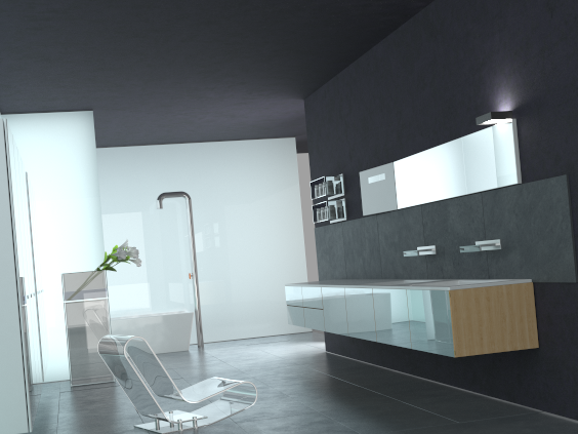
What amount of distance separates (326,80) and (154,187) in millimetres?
5619

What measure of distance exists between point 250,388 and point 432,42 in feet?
12.4

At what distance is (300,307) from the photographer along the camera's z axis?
38.7ft

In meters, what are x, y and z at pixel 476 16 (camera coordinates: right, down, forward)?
(1.64, -1.75, 8.04)

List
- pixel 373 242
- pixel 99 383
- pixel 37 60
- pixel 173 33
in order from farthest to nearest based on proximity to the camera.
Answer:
1. pixel 99 383
2. pixel 373 242
3. pixel 37 60
4. pixel 173 33

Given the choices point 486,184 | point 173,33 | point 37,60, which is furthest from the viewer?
point 37,60

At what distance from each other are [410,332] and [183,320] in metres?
8.24

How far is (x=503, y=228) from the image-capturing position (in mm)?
7756

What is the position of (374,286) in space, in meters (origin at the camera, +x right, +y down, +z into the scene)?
(0.84, 0.68, 8.90)

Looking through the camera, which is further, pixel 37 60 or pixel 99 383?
pixel 99 383

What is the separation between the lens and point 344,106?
1182 centimetres

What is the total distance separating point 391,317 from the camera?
8.48m

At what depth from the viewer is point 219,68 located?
11.0m

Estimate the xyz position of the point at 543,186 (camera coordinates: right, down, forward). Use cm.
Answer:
(198, -24, 707)

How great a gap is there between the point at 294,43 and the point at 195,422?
4387mm

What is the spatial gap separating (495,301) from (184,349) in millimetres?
9251

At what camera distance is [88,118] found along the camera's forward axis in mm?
12953

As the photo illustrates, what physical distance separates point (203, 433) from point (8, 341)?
207 cm

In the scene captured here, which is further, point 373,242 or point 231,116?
point 231,116

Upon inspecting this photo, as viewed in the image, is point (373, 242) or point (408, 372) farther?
point (373, 242)

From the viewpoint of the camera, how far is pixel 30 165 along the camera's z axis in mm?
12718

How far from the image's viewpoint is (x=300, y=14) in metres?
8.96

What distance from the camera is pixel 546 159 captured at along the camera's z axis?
7.04 metres
